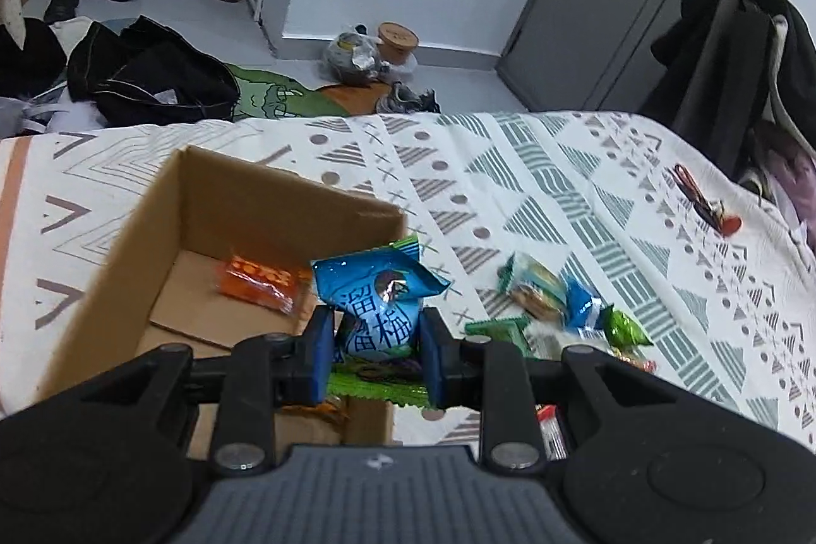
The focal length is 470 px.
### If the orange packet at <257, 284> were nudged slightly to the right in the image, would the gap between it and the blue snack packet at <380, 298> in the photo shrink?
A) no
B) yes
B)

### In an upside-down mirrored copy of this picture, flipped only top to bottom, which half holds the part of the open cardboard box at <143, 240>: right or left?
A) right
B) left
B)

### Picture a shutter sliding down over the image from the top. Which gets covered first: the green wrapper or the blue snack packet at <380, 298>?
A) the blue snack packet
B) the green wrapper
A)

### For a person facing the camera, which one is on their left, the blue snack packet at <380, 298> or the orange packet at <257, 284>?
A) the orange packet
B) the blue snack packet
B)

